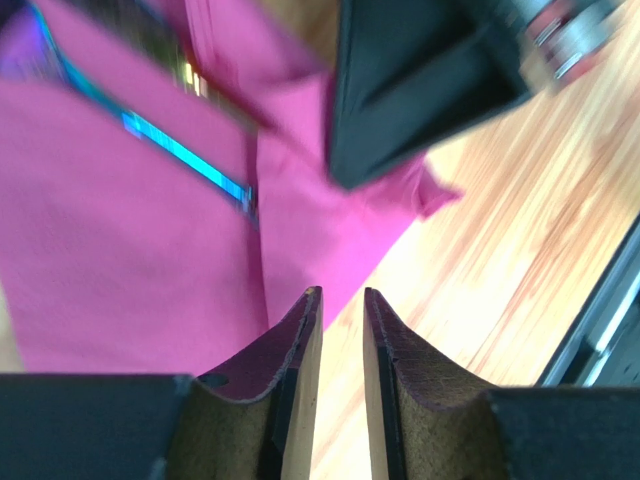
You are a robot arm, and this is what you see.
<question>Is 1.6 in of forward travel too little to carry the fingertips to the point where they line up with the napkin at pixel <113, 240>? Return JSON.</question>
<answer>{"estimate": false}</answer>
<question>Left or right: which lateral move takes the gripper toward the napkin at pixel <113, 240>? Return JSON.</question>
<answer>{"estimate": "left"}</answer>
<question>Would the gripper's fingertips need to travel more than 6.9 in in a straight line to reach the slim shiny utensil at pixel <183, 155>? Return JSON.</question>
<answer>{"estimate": false}</answer>
